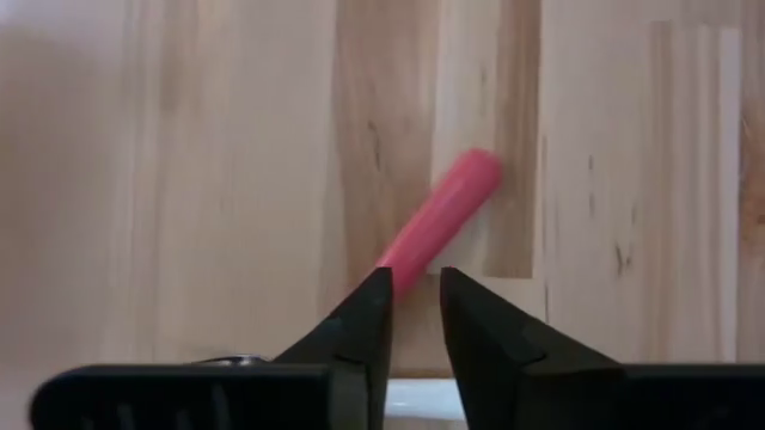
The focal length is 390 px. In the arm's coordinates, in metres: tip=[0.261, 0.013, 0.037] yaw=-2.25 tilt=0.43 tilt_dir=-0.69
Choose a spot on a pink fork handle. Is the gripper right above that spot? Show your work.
Pink fork handle: at (436, 223)
Going straight down, the gripper lands at: (411, 277)
Gap right in the image ≈ 0.010 m
Gap up in the image ≈ 0.021 m
Image right, in the arm's axes = (cos(yaw), sin(yaw)) = (cos(-2.25), sin(-2.25)) = (-0.628, -0.778)
Image up, in the arm's axes = (-sin(yaw), cos(yaw)) = (0.778, -0.628)
Move = gap right × image right + gap up × image up = 0.010 × (-0.628, -0.778) + 0.021 × (0.778, -0.628) = (0.010, -0.021) m
Target = tip + move = (0.261, 0.013) + (0.010, -0.021) = (0.271, -0.008) m
Length of the move = √(0.010² + (-0.021)²) = 0.023 m
Lined up (within 0.02 m)? 0.023 ≥ 0.02, so no
